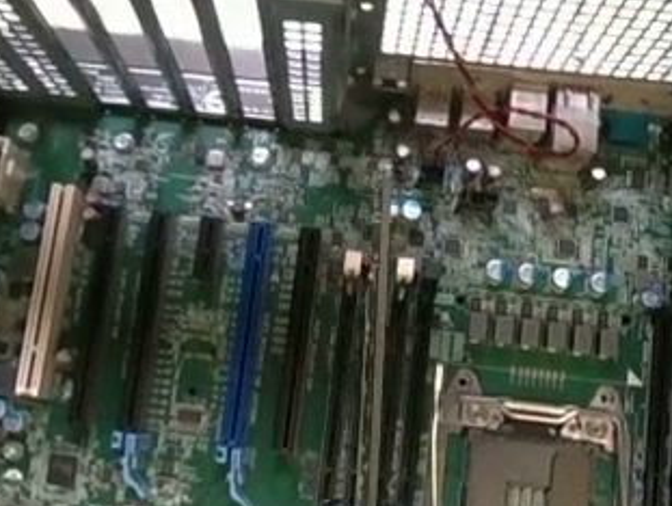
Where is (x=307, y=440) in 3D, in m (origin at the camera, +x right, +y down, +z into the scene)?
(-0.011, 0.073, 0.330)

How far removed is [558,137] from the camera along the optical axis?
1.082ft

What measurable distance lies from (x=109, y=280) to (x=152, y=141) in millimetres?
63

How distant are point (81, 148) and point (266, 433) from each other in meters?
0.143

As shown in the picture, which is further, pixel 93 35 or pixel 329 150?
pixel 329 150

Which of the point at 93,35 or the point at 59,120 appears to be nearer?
the point at 93,35

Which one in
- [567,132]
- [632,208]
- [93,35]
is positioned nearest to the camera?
[93,35]

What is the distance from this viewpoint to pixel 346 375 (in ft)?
1.096

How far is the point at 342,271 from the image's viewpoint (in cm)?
33.2

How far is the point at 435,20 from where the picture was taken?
29.2cm

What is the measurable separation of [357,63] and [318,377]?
0.404ft

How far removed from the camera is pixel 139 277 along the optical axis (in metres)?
0.343

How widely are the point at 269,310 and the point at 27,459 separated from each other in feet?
0.371

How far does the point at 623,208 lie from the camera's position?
0.355 m

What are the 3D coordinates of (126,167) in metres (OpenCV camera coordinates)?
(-0.088, -0.036, 0.356)

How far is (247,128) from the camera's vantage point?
1.183 ft

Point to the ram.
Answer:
(377,336)

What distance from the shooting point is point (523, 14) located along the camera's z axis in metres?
0.283
